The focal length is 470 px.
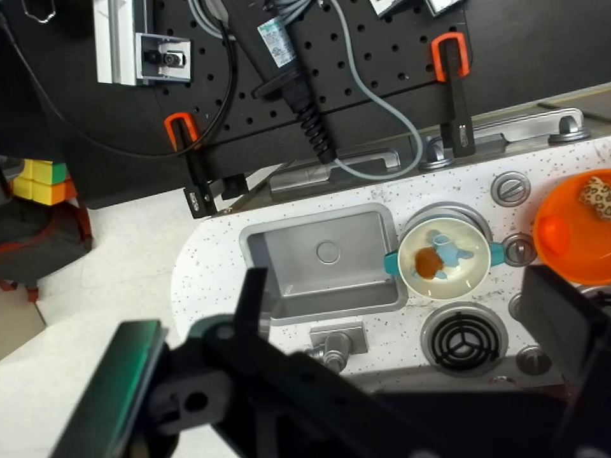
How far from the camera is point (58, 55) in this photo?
0.519 metres

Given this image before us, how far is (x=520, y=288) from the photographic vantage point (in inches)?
27.77

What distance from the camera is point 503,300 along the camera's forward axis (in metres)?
0.714

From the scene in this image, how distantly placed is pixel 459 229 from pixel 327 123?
0.277 metres

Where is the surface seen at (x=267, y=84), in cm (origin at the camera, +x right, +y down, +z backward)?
(-3.6, -13.8, -44.6)

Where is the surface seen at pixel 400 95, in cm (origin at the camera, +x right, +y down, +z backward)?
(9.5, -13.3, -46.2)

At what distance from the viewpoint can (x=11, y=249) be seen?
1.529m

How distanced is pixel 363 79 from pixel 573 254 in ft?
1.321

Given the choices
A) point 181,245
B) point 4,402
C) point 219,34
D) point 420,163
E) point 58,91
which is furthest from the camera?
point 4,402

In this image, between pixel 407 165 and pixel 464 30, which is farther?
pixel 407 165

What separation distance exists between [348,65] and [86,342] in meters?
1.667

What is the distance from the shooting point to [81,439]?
7.9 centimetres

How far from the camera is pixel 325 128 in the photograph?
19.40 inches

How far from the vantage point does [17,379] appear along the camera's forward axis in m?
1.905

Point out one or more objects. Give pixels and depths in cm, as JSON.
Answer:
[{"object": "cream pot", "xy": [456, 284], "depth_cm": 67.3}, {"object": "round orange bowl", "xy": [605, 261], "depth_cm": 62.9}, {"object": "grey metal sink", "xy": [306, 248], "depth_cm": 83.6}]

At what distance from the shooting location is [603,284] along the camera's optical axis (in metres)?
0.623

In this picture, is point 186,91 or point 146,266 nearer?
point 186,91

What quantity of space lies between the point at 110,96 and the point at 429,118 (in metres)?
0.347
